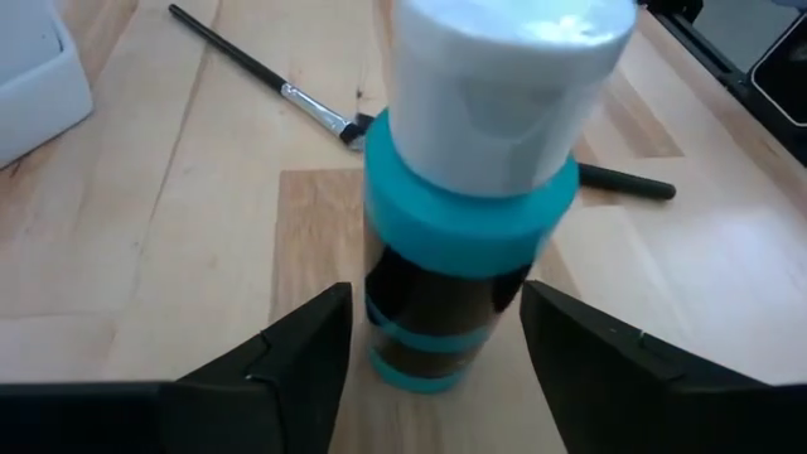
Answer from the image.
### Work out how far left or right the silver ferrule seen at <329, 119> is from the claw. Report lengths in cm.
left 4.4cm

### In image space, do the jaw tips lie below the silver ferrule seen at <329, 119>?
yes

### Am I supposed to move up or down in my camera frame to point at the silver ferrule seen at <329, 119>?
up

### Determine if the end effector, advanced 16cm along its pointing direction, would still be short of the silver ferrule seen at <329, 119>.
no

